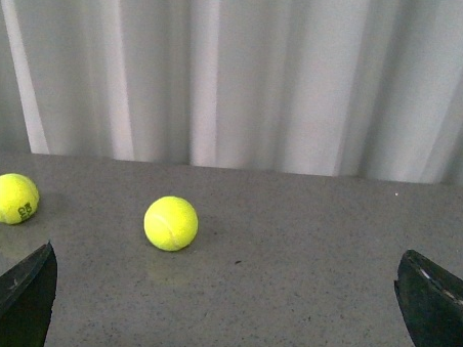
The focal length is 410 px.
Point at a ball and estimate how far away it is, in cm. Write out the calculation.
Pixel: (171, 218)
Opposite edges: (144, 224), (197, 224)
Size in pixels = 197 - 144 = 53 px
Physical size ~ 6.6 cm
Distance from the camera = focal length * physical size / size in pixels = 410 * 6.6 / 53 = 51.1 cm
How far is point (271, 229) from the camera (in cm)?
56.8
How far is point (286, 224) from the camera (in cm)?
57.8
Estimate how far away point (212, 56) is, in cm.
61.4
